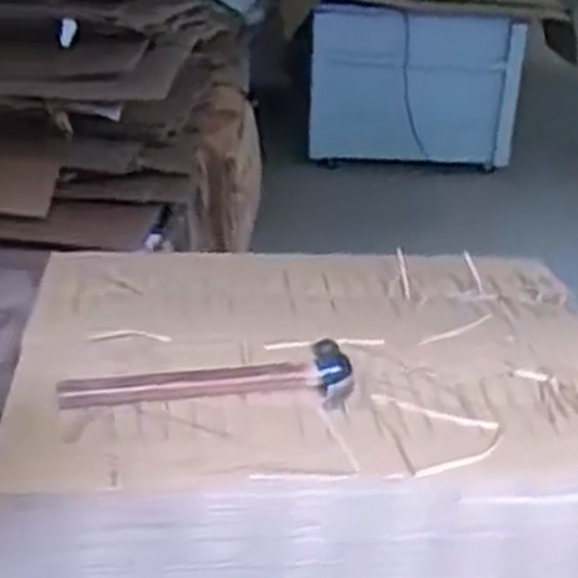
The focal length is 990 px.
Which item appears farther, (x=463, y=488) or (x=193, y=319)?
(x=193, y=319)

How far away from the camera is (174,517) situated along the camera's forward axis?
2.380 ft

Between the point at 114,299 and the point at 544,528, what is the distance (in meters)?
0.466

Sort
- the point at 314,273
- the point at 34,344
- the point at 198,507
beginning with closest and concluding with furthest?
1. the point at 198,507
2. the point at 34,344
3. the point at 314,273

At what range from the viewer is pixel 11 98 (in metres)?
1.890

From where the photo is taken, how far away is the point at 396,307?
1.014 m

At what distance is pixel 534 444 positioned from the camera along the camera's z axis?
2.640ft

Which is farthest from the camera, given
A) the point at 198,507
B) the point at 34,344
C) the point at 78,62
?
the point at 78,62

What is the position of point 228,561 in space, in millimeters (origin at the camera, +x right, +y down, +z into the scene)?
(-46, 207, 746)

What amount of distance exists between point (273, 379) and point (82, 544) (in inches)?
8.28

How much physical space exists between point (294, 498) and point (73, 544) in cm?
16.4

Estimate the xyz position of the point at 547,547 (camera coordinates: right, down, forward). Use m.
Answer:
(0.206, 0.206, 0.767)

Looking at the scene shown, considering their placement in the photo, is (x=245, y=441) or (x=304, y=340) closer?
(x=245, y=441)

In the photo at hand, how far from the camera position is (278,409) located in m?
0.825

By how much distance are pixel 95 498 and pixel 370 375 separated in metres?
0.273

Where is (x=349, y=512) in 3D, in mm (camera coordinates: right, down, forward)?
(45, 170, 743)

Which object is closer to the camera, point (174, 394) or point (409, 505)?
point (409, 505)

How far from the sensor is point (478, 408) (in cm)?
84.6

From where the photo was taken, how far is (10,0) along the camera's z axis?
185.0 cm

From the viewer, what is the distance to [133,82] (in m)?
1.932

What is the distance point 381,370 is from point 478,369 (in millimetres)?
91

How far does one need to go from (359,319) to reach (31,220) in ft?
3.417

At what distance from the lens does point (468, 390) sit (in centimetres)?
87.1
